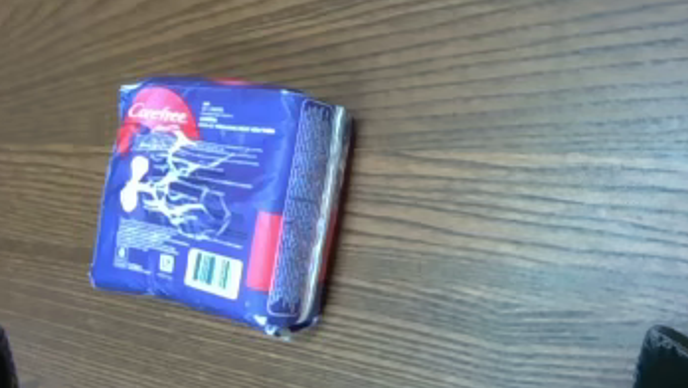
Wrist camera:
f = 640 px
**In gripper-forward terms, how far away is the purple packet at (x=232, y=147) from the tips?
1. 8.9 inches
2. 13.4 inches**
1

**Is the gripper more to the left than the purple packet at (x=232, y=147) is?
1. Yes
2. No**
2

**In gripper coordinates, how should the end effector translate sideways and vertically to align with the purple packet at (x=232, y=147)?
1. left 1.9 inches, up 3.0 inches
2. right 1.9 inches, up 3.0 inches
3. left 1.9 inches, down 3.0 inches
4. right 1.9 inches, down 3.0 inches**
3

